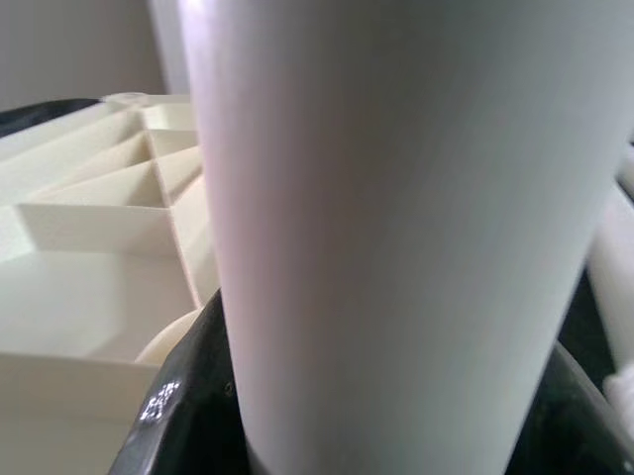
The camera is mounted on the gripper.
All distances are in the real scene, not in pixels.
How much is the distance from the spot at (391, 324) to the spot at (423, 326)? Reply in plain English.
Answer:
The Euclidean distance from the spot at (391, 324) to the spot at (423, 326) measures 0.4 cm.
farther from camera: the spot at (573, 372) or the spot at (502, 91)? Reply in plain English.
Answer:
Of the two, the spot at (573, 372) and the spot at (502, 91), the farther is the spot at (573, 372).
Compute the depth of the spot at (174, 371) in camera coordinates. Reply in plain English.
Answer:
The spot at (174, 371) lies at roughly 6.1 cm from the camera.
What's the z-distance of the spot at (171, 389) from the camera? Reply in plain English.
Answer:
The spot at (171, 389) has a depth from the camera of 5.9 cm.
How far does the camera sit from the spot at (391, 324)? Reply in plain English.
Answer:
The z-distance from the camera to the spot at (391, 324) is 5.4 cm.
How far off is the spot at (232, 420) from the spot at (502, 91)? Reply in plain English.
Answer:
The 3D distance between the spot at (502, 91) and the spot at (232, 420) comes to 5.7 cm.
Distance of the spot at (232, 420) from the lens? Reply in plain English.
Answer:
The camera is separated from the spot at (232, 420) by 6.0 cm.
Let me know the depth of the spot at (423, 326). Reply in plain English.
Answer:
The depth of the spot at (423, 326) is 5.4 cm.
